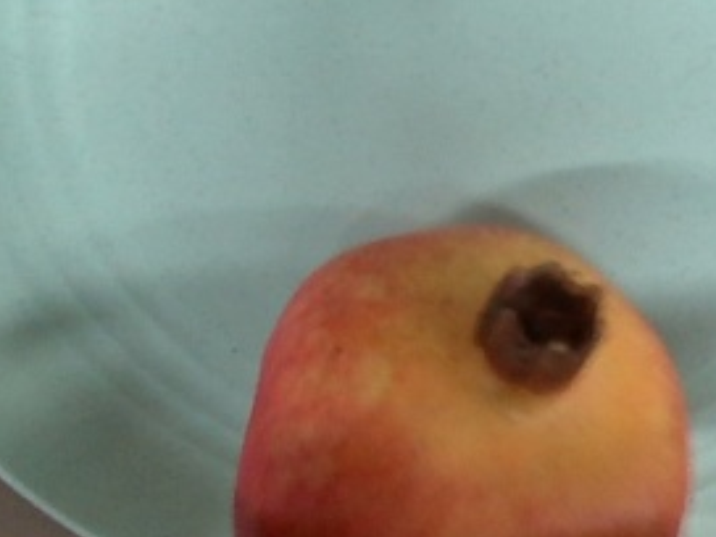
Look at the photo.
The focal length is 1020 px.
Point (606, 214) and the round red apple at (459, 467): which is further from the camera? Point (606, 214) is further.
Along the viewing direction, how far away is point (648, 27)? The depth is 16.3 centimeters.
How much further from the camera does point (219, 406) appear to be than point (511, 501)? Around 6.0 centimeters, I think.
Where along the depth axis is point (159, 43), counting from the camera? Somewhere near 18.3 centimeters.
